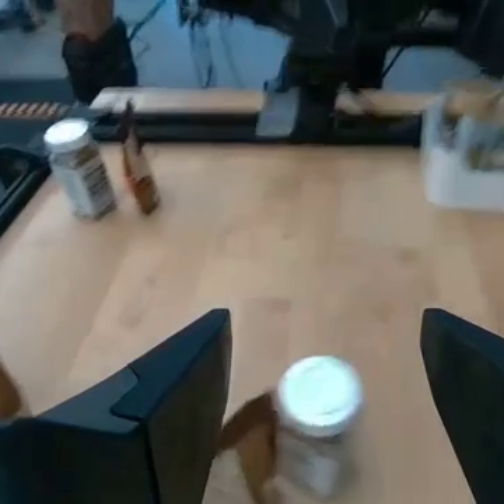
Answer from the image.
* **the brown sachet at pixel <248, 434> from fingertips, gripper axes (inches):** left 1.1, down 4.6 and forward 3.9
